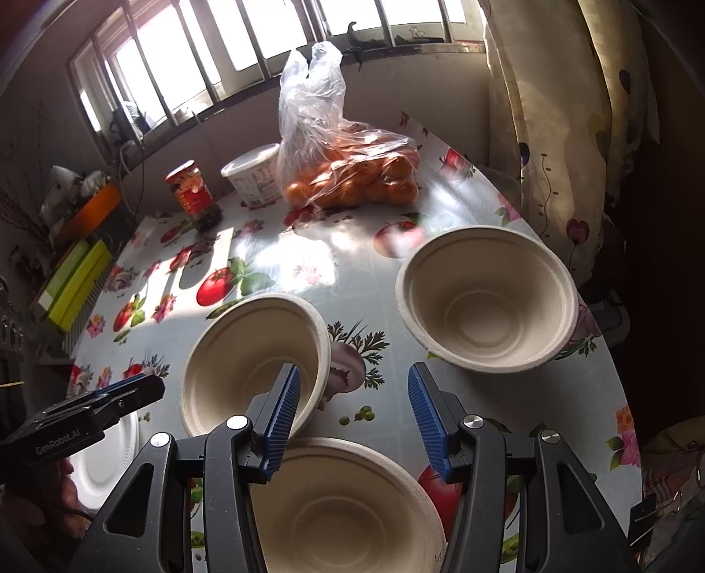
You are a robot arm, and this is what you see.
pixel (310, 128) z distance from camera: 32.4 cm
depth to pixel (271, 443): 7.0 cm
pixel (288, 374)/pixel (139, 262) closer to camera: pixel (288, 374)
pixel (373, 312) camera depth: 24.0 cm
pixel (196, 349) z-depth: 19.8 cm
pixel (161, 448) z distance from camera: 5.6 cm
